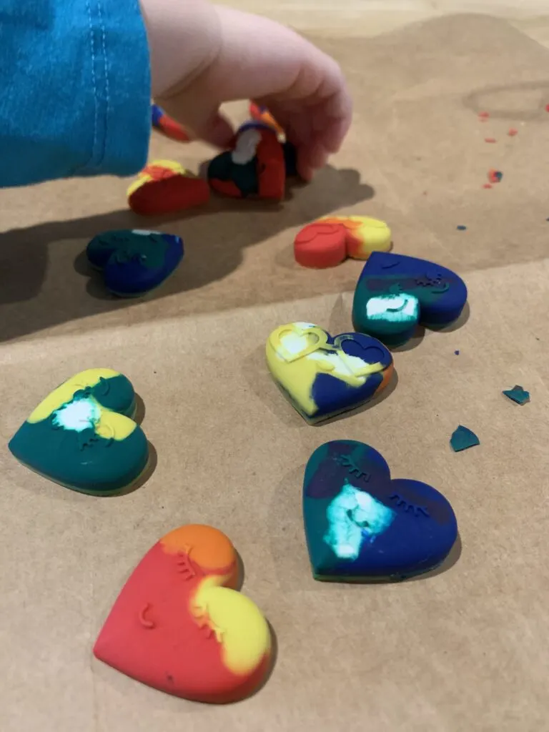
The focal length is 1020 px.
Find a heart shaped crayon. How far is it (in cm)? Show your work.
Position in the image: (187, 621)
Endpoints: (156, 542), (221, 702)
Apparent size = √((221 - 156)² + (702 - 542)²) = 173 px
True size ≈ 3.5 cm
Depth = focal length × true size / apparent size = 1020 × 3.5 / 173 = 20.6 cm
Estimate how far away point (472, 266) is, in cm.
28.8
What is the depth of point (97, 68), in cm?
24.1
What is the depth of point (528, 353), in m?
0.262
